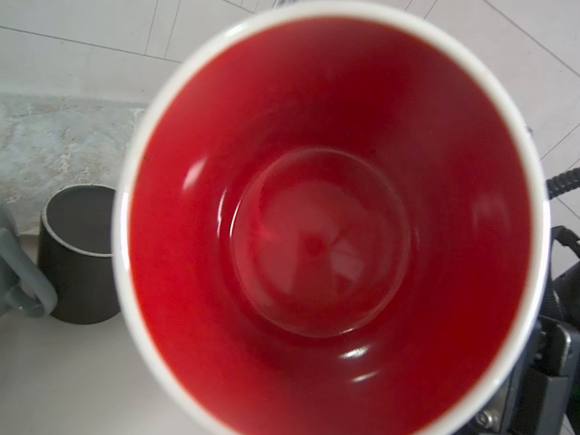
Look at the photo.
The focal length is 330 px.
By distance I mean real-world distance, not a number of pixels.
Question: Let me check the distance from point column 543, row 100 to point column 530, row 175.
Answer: About 59 cm

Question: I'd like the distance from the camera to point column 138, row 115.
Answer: About 59 cm

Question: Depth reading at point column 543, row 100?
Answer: About 50 cm

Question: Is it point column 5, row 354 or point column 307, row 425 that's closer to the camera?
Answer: Point column 307, row 425

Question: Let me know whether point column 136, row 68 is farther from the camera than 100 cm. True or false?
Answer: False

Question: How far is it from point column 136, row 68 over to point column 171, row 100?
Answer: About 63 cm

